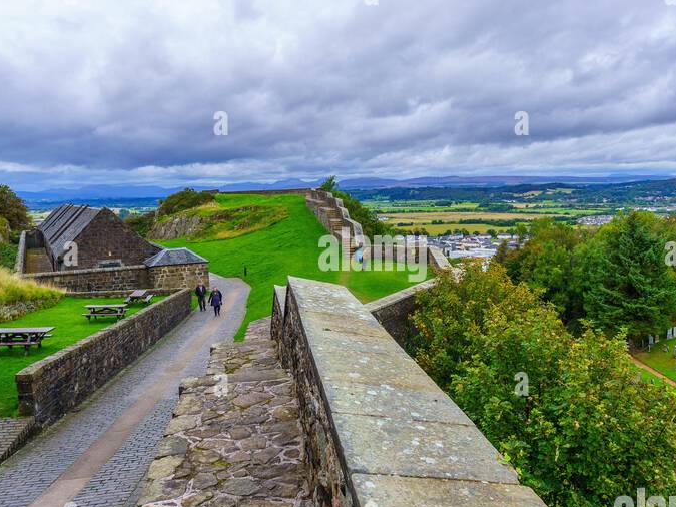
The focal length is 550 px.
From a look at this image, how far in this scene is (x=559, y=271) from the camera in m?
49.6

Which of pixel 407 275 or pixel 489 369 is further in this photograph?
pixel 407 275

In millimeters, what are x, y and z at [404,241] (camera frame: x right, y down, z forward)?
(4510, -624, 36461)

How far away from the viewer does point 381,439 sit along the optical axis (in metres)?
3.49

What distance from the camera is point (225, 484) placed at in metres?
5.68

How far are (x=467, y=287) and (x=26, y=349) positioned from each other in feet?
43.6

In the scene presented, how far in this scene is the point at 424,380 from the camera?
5.05 m

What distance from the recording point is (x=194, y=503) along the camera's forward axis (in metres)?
5.39

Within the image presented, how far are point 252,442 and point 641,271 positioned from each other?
145 feet

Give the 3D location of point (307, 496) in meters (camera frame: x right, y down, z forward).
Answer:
(-0.29, 2.43, 5.28)

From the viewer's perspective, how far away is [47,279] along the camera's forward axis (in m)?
29.3

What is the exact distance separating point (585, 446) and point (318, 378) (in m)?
5.20

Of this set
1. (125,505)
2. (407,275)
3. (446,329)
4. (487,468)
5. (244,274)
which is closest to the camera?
(487,468)

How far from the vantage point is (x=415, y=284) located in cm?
2020

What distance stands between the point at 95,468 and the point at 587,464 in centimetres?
870

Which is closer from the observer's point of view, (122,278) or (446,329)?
(446,329)

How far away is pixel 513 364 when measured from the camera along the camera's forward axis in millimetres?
10025

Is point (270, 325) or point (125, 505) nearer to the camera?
point (125, 505)

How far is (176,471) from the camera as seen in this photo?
6.05m

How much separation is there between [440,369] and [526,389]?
3783 millimetres

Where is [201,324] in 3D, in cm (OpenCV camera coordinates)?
(-597, 324, 2453)

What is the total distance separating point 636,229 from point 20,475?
44345 millimetres

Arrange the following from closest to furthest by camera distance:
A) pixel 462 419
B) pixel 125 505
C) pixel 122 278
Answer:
pixel 462 419
pixel 125 505
pixel 122 278
